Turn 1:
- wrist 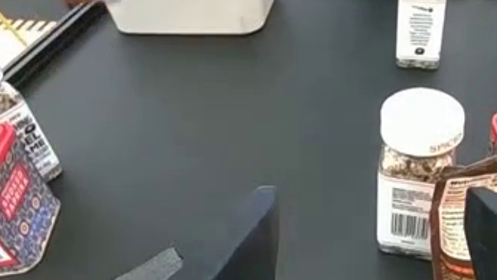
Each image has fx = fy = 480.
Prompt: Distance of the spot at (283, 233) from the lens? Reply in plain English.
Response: Looks like 337mm.

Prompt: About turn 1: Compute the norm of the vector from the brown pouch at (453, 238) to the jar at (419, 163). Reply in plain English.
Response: Just about 43mm.

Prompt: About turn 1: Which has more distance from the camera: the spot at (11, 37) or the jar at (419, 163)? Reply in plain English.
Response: That's the spot at (11, 37).

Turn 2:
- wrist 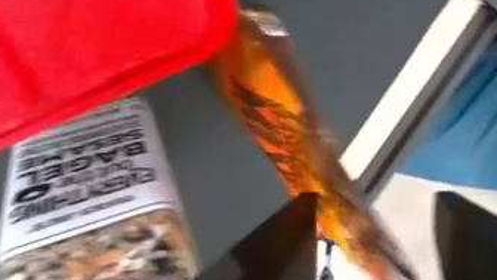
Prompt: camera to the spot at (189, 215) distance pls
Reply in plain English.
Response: Roughly 219mm.

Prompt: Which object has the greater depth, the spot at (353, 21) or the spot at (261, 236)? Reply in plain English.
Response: The spot at (353, 21) is farther.

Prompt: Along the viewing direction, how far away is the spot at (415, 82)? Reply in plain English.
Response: Depth: 220mm.

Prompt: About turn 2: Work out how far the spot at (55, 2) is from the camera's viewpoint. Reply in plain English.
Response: 84mm from the camera.

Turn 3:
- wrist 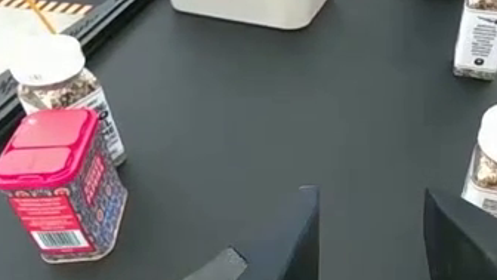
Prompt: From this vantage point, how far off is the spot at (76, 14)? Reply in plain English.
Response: 2541mm from the camera.

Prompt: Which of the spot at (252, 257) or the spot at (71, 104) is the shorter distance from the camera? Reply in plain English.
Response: The spot at (252, 257) sits closer.

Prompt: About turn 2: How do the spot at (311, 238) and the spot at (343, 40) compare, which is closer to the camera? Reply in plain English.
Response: That would be the spot at (311, 238).

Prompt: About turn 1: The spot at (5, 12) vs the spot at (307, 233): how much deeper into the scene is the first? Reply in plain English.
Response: 2510mm, approximately.

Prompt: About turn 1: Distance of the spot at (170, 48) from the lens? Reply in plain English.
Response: Somewhere near 554mm.

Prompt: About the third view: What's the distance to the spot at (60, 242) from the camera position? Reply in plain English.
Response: Somewhere near 325mm.

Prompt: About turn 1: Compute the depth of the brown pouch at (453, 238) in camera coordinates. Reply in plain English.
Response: 240mm or so.

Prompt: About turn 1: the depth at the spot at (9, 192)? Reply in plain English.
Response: The depth is 333mm.

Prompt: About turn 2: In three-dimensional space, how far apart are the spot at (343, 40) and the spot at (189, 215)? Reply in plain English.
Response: Just about 102mm.

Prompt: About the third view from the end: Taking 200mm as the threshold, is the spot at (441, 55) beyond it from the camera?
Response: Yes

